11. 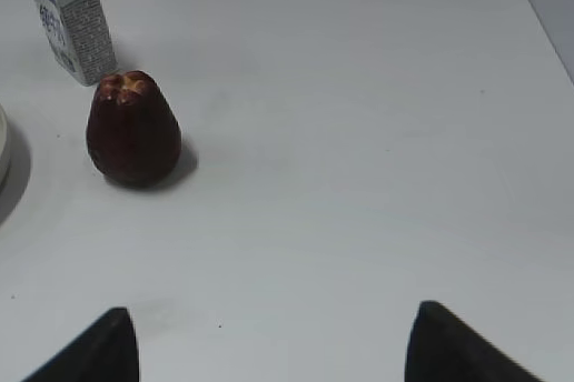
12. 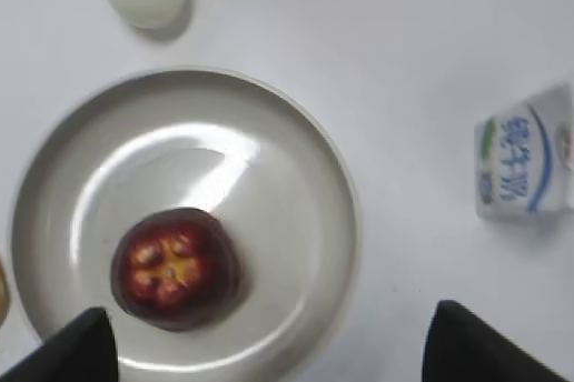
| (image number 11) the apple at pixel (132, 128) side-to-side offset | 102 millimetres left |
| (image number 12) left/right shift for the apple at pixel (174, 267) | 49 millimetres left |
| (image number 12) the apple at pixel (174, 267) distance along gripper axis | 149 millimetres |
